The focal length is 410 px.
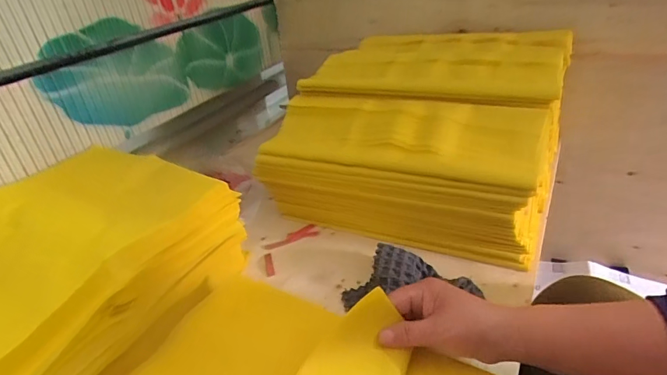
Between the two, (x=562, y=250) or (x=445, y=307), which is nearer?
(x=445, y=307)

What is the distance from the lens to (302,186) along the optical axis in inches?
22.82

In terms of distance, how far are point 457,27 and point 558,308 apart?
0.637m

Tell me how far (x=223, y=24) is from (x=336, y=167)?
50.4 cm

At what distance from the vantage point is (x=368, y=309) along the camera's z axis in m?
0.349

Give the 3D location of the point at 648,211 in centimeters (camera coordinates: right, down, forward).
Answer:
(60.7, 4.5, 79.4)

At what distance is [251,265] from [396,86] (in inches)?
12.75

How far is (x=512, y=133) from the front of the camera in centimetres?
49.8

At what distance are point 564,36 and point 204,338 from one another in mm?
729

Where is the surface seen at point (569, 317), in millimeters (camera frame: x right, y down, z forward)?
(195, 107, 339)

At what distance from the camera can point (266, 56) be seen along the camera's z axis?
0.983 metres

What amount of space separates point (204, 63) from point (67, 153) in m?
0.324

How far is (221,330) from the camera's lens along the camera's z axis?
1.368 feet

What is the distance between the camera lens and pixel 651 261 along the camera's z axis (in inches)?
32.57

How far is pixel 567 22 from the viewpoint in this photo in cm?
71.5

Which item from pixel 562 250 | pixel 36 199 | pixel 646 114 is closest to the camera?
pixel 36 199

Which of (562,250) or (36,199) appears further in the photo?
(562,250)

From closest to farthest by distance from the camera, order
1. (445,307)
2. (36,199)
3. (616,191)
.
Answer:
(445,307) < (36,199) < (616,191)

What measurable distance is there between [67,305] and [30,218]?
0.566 feet

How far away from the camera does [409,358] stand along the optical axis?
36.5 centimetres

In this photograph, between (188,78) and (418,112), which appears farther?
(188,78)

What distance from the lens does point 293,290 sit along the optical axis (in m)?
0.530

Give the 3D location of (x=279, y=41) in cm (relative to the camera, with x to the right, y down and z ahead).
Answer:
(-13.2, -35.8, 100.9)
